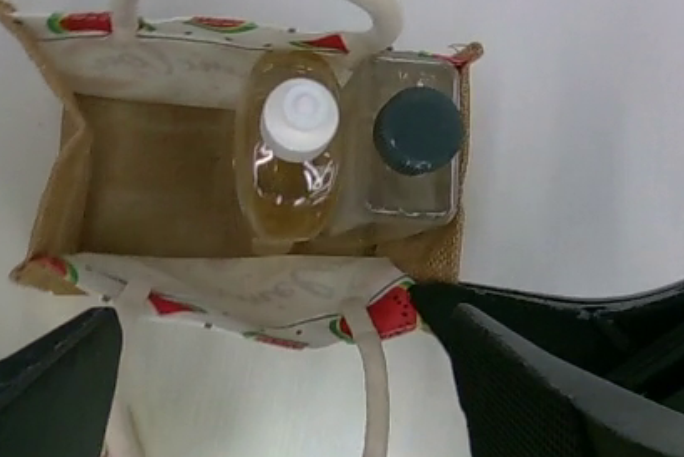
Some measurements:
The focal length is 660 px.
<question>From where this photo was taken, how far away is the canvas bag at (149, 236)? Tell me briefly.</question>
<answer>Maybe 42.3 cm.</answer>
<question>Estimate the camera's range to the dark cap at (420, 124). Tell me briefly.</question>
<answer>That's 26.5 cm.</answer>
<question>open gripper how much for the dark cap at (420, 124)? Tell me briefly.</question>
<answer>Maybe 3.6 cm.</answer>
